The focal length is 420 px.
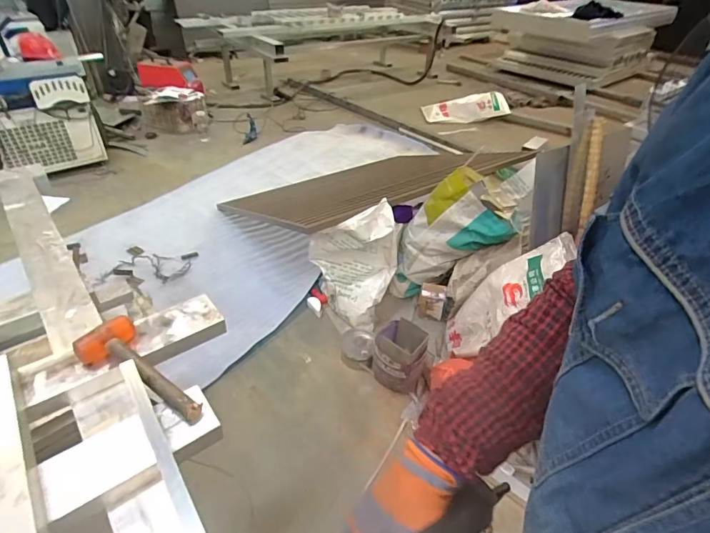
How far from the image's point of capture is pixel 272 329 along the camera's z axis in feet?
6.365

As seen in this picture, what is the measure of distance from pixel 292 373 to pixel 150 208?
1.595 meters

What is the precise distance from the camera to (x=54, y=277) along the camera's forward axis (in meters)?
1.009

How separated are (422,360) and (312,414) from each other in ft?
1.538

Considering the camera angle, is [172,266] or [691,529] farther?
[172,266]

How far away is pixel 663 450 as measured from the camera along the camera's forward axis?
0.699 feet

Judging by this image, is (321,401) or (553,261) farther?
(321,401)

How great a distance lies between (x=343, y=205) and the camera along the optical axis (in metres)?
1.878

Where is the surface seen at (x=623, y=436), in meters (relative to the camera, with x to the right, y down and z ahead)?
(0.159, 0.101, 0.247)

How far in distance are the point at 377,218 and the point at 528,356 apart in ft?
4.502

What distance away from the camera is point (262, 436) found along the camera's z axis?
150.2 cm

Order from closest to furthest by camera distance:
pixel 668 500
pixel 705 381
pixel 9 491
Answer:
pixel 705 381, pixel 668 500, pixel 9 491

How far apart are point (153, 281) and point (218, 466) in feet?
3.394

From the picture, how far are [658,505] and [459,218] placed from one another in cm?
157.4

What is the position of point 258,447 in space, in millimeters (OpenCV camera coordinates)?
(-338, 637, 1467)

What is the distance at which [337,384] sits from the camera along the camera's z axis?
168.0cm

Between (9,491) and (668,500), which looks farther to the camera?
(9,491)

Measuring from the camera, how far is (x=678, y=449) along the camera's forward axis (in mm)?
205

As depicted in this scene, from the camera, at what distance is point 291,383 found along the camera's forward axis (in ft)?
5.525

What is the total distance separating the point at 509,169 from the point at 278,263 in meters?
1.379

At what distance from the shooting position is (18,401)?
2.249 ft

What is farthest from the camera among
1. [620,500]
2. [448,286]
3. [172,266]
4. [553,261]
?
[172,266]

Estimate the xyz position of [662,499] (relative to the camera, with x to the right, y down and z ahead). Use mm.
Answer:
(160, 121, 217)
